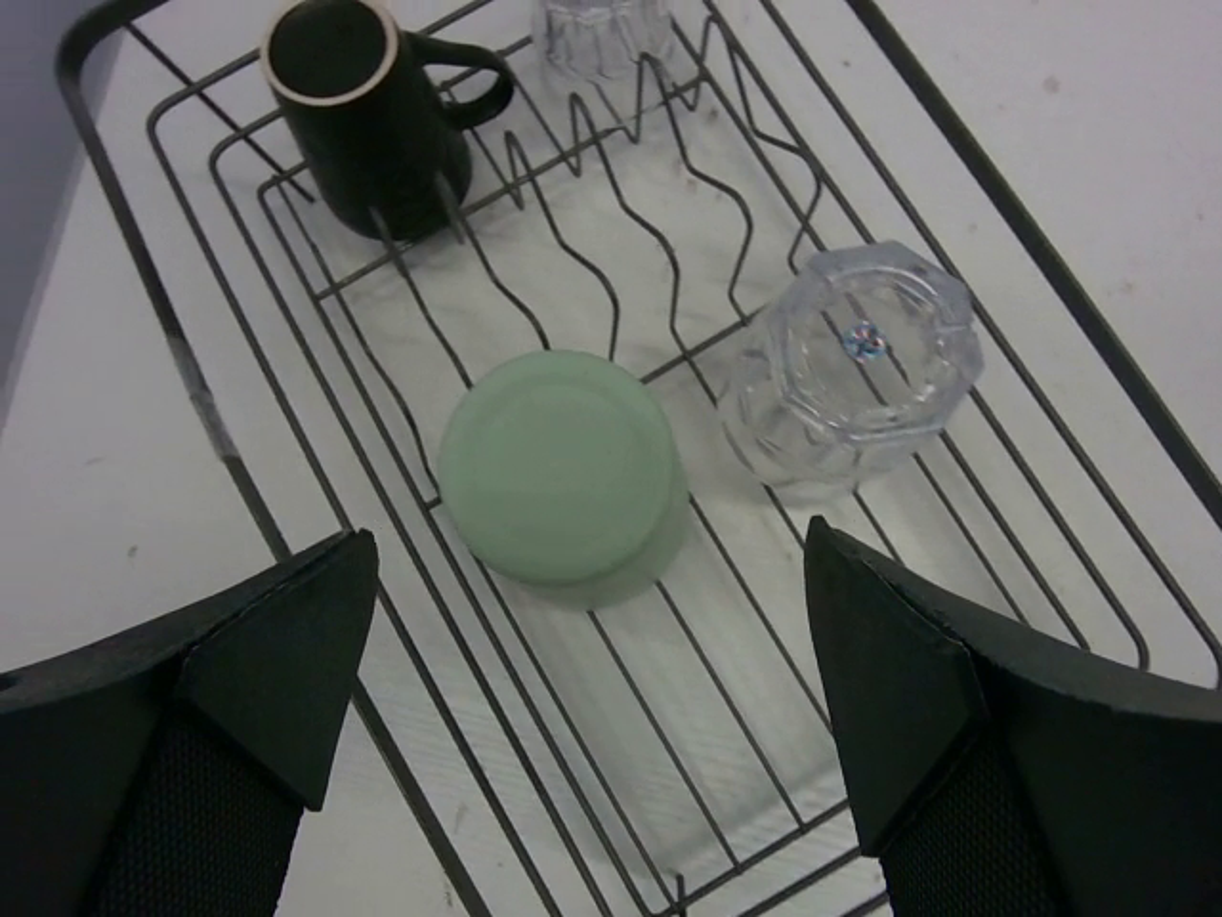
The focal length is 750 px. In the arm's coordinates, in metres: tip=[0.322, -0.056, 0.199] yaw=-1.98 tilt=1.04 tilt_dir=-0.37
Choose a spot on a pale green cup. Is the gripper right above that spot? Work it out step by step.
Pale green cup: pixel (562, 482)
Where the gripper would land: (596, 593)
Gap right in the image ~ -0.007 m
Gap up in the image ~ 0.026 m
Image right, in the arm's axes = (cos(yaw), sin(yaw)) = (cos(-1.98), sin(-1.98)) = (-0.398, -0.917)
Image up, in the arm's axes = (-sin(yaw), cos(yaw)) = (0.917, -0.398)
Move = gap right * image right + gap up * image up = -0.007 * (-0.398, -0.917) + 0.026 * (0.917, -0.398) = (0.027, -0.004) m
Target = tip + move = (0.322, -0.056) + (0.027, -0.004) = (0.349, -0.060) m
Length of the move = sqrt(0.027**2 + (-0.004)**2) = 0.027 m
Lined up (within 0.02 m)? 0.027 >= 0.02, so no
